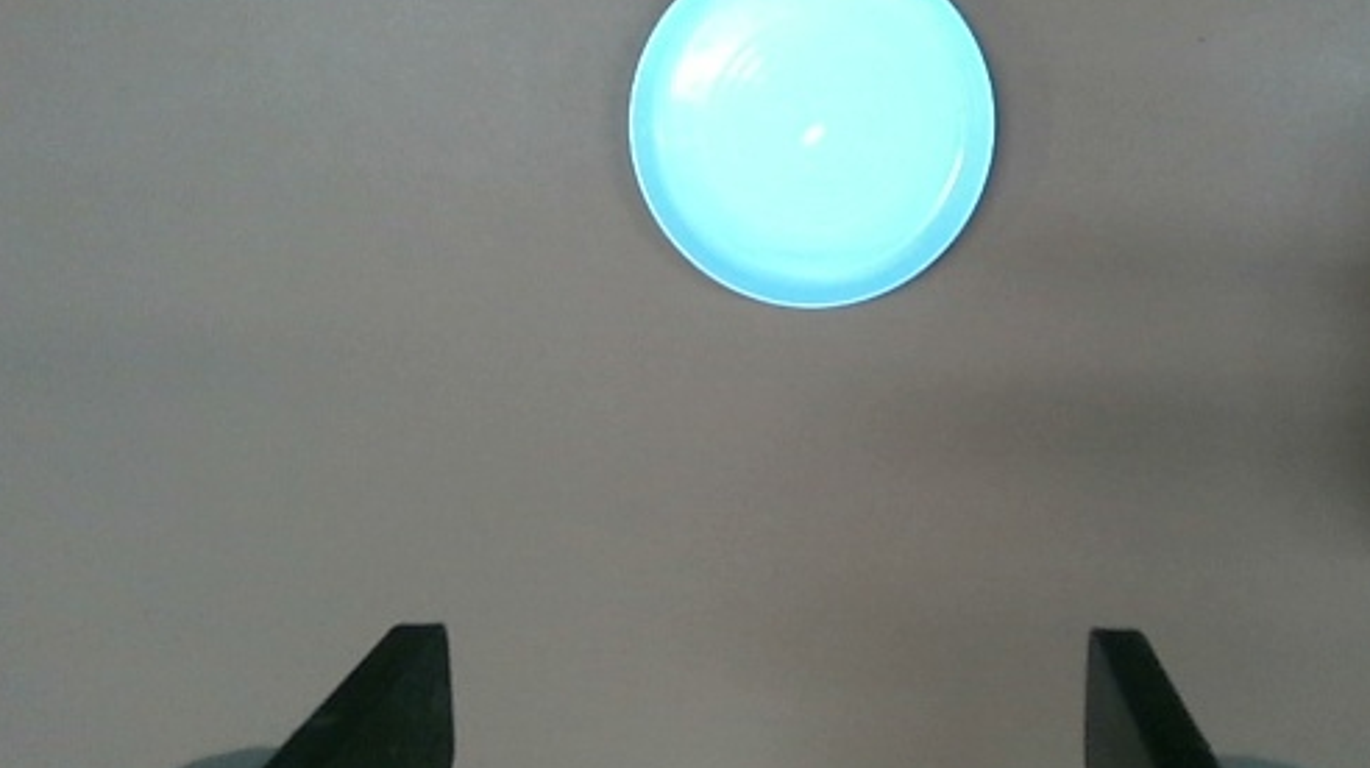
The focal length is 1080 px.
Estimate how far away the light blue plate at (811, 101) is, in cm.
54.9
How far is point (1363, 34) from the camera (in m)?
0.555
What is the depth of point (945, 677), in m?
0.607
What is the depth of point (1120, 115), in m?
0.562
